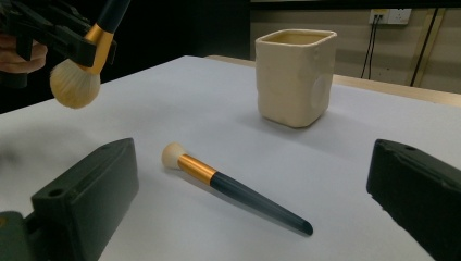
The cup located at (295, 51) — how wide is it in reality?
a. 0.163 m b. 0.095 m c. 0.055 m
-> b. 0.095 m
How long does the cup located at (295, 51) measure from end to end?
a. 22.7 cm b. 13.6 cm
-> b. 13.6 cm
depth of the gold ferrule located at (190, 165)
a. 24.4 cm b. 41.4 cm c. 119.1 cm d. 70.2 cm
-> a. 24.4 cm
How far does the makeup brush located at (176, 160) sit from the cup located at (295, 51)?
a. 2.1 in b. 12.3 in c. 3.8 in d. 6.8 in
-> d. 6.8 in
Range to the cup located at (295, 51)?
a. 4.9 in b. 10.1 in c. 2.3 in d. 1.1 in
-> b. 10.1 in
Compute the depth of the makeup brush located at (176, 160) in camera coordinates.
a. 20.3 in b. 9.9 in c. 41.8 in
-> b. 9.9 in
